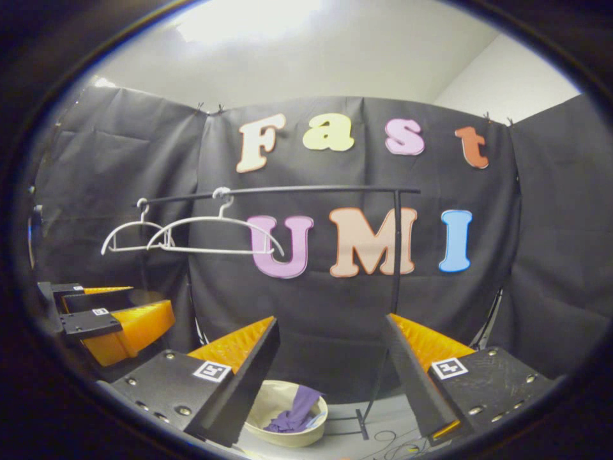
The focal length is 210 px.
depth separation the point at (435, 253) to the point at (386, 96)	4.4 inches
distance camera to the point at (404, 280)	29.4 inches
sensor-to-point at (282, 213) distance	34.3 inches
